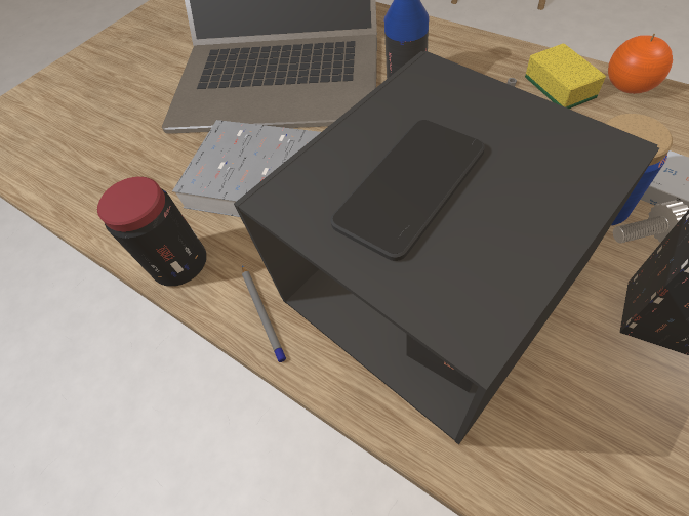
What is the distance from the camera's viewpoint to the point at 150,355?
123.9cm

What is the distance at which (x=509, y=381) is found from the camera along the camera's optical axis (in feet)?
1.474

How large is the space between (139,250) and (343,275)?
27.1 cm

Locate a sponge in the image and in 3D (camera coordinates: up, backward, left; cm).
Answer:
[564,76], at (26.5, -63.5, -32.0)

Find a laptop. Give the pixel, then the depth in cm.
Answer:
[275, 62], 77.6 cm

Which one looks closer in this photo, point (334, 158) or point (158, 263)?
point (334, 158)

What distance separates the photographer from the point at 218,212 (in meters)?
0.620

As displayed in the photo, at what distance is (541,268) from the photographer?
31.4cm

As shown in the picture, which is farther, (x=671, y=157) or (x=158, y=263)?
(x=671, y=157)

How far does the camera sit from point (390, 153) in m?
0.383

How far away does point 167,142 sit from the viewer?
0.713m

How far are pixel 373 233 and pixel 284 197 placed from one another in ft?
0.297

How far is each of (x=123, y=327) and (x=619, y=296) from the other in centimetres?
124.7

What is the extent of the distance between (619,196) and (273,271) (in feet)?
1.068

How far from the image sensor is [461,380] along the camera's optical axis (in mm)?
428

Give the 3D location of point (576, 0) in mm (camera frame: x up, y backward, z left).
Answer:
(1141, -1928, -1028)

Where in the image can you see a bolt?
(655, 224)

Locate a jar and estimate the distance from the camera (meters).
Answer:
(152, 230), 0.474 meters

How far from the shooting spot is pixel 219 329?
1.716 feet

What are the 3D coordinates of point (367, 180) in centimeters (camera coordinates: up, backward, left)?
(6.4, -36.8, -1.9)
